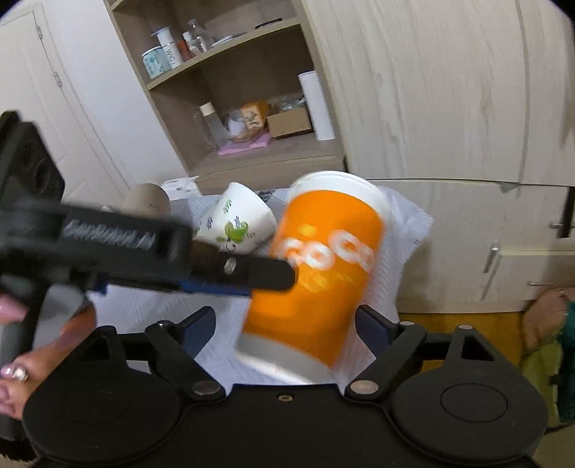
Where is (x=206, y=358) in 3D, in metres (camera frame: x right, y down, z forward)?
(-0.063, 0.088, 0.198)

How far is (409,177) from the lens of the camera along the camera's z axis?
49.2cm

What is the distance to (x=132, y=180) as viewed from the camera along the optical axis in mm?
1411

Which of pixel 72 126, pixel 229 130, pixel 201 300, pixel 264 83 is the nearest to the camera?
pixel 201 300

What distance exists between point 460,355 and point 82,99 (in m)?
1.750

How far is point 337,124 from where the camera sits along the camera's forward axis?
49.1 cm

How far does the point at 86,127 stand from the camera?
1.077 m

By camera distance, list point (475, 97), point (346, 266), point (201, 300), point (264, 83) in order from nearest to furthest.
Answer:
point (346, 266) → point (201, 300) → point (475, 97) → point (264, 83)

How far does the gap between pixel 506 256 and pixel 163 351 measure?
756 millimetres

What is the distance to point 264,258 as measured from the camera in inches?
5.07

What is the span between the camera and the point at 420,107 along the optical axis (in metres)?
0.381

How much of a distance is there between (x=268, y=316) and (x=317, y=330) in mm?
27

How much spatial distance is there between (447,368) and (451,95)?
47.7 cm

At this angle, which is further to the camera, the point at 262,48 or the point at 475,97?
the point at 262,48

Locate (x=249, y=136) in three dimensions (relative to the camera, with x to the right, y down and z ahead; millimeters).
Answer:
(-99, -325, 722)

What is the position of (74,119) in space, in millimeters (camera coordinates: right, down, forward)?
(-1154, -715, 1001)

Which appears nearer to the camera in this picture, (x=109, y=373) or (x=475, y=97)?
(x=109, y=373)

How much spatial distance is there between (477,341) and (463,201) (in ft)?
1.744

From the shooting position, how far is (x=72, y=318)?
0.110m

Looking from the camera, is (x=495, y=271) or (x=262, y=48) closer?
(x=495, y=271)

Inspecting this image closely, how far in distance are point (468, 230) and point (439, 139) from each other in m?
0.239

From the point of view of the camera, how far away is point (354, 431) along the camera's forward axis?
0.043 m

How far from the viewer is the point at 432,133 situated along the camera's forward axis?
407 mm
